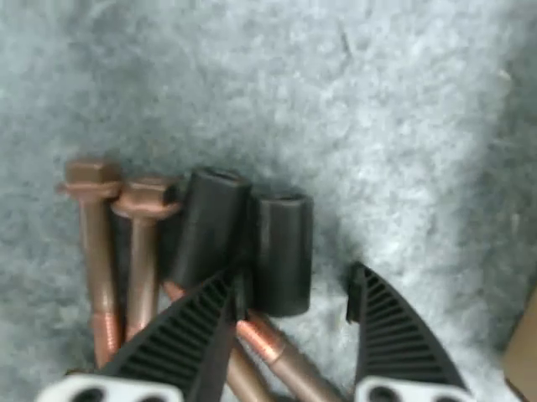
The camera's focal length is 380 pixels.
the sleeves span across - 0.7 inches
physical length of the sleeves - 1.5 inches
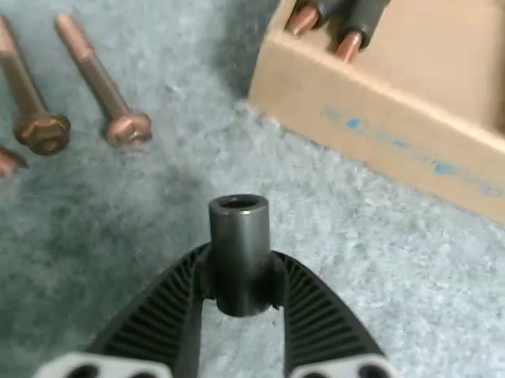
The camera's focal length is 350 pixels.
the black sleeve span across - 0.9 inches
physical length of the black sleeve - 1.6 inches
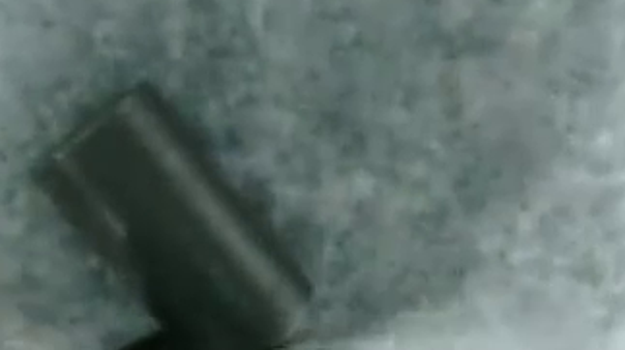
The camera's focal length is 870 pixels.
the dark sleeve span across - 0.7 inches
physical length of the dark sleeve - 1.4 inches
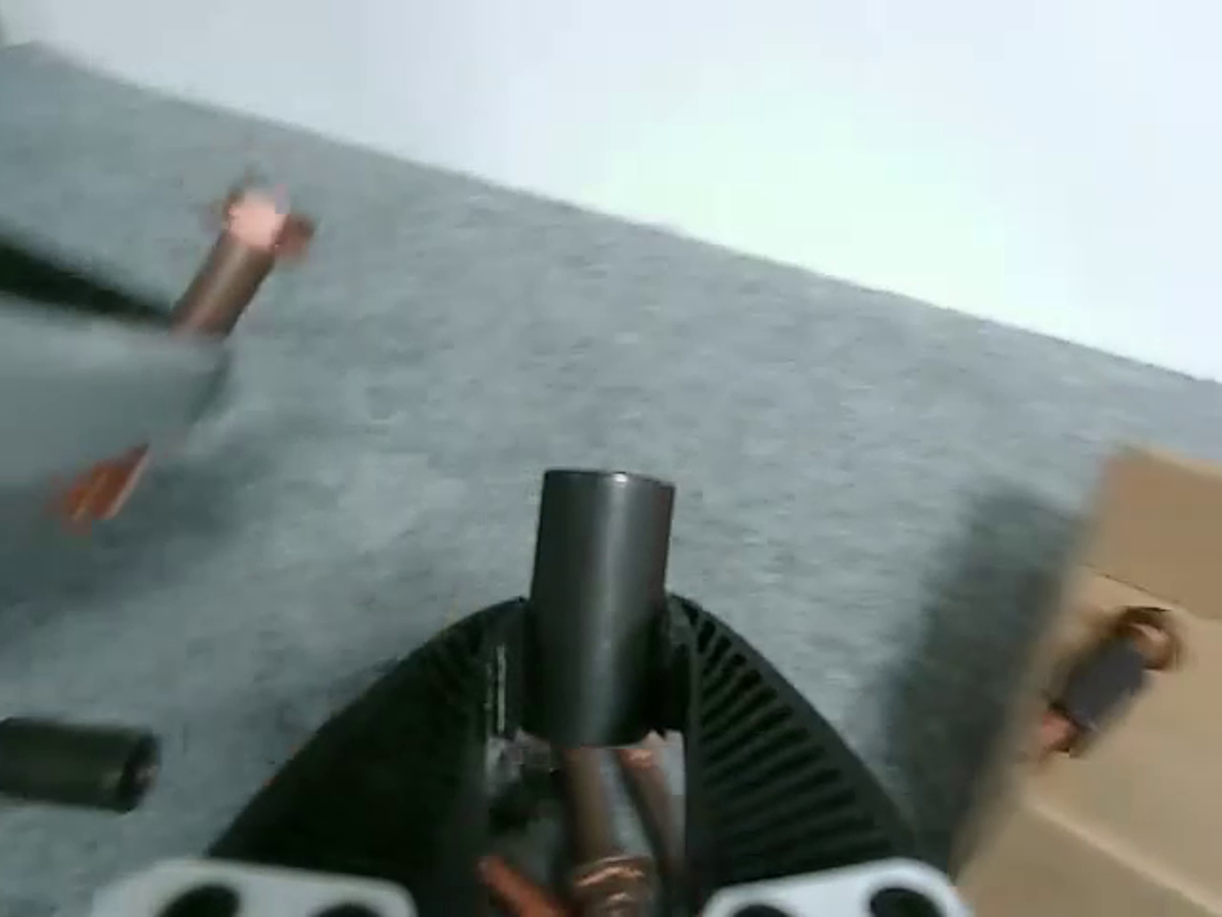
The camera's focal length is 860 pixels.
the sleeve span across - 0.7 inches
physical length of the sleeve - 1.5 inches
